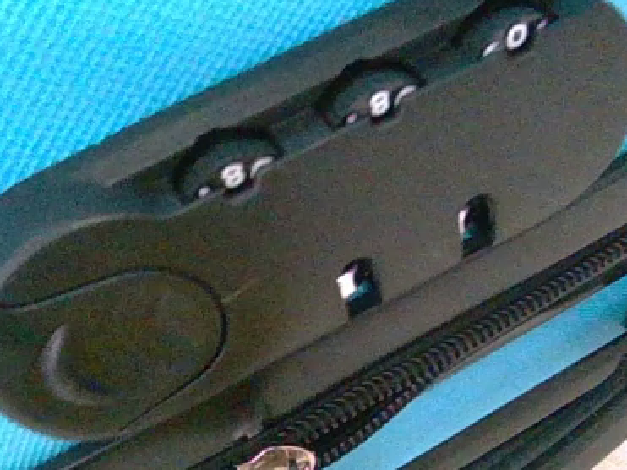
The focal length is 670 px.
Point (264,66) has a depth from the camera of 2.9 inches.
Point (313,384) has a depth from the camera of 3.9 inches.
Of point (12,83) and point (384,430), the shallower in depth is point (12,83).
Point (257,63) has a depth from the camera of 2.9 inches.
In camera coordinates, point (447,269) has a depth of 3.6 inches.
